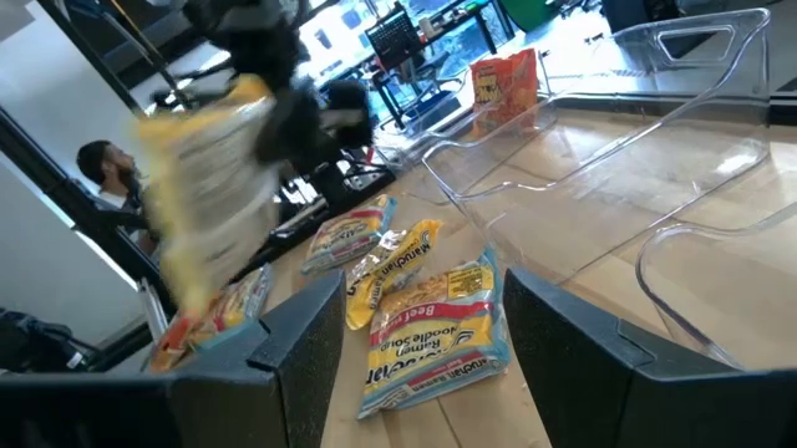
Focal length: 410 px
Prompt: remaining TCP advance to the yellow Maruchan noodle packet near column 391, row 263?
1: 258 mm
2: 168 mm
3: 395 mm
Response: 1

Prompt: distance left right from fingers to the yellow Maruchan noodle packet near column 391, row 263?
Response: left by 15 mm

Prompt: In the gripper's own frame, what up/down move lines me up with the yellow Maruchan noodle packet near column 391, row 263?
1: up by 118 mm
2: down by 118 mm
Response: 2

